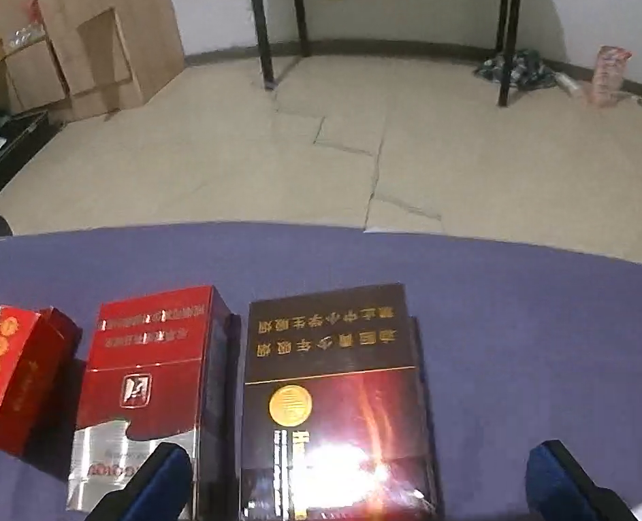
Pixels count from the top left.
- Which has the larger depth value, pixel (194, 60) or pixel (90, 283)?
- pixel (194, 60)
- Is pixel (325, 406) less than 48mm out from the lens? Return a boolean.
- false
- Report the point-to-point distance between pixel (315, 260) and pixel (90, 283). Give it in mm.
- 117mm
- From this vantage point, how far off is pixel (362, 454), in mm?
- 99mm
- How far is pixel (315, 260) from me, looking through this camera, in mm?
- 177mm
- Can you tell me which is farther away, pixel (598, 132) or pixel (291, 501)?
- pixel (598, 132)
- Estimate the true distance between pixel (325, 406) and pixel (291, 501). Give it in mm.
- 28mm
